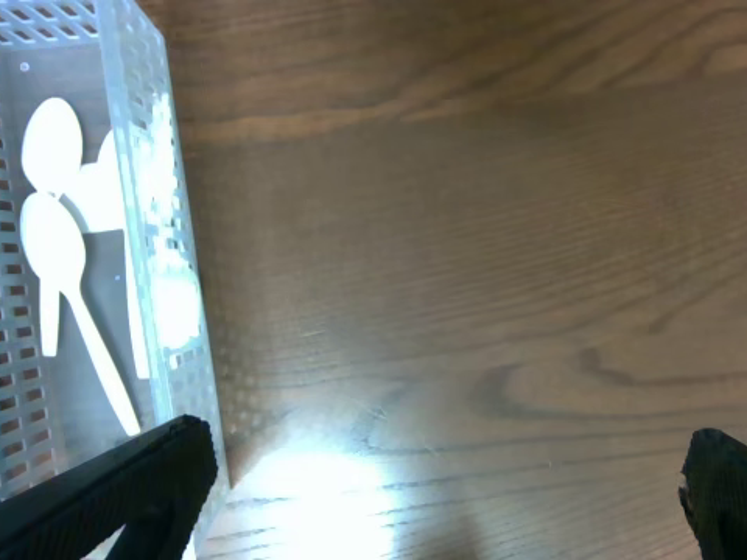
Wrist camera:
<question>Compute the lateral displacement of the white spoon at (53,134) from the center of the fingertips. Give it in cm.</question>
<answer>Left: 25.8 centimetres.</answer>
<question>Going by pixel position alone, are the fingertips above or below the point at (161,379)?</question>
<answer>Below.</answer>
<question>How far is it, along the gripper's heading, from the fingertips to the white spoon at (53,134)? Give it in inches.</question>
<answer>About 10.3 inches.</answer>
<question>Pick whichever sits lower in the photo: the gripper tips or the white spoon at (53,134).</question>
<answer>The gripper tips.</answer>
